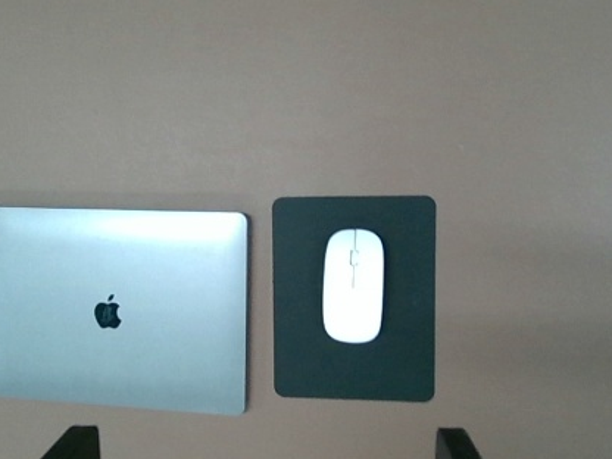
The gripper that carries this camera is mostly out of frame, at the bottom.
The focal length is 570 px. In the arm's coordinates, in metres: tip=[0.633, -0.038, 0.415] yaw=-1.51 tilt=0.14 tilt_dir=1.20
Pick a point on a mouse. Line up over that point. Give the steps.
Mouse: at (352, 287)
Spot straight below the gripper: (348, 291)
Offset right in the picture ≈ 0.004 m
Offset up in the picture ≈ 0.004 m
Picture right, in the arm's axes = (cos(yaw), sin(yaw)) = (cos(-1.51), sin(-1.51)) = (0.061, -0.998)
Picture up, in the arm's axes = (-sin(yaw), cos(yaw)) = (0.998, 0.061)
Move = offset right * picture right + offset up * picture up = 0.004 * (0.061, -0.998) + 0.004 * (0.998, 0.061) = (0.004, -0.004) m
New position = tip + move = (0.633, -0.038) + (0.004, -0.004) = (0.637, -0.042) m
Length of the move = sqrt(0.004^2 + (-0.004)^2) = 0.006 m
Lined up to begin with (within 0.02 m)? 0.006 < 0.02, so yes
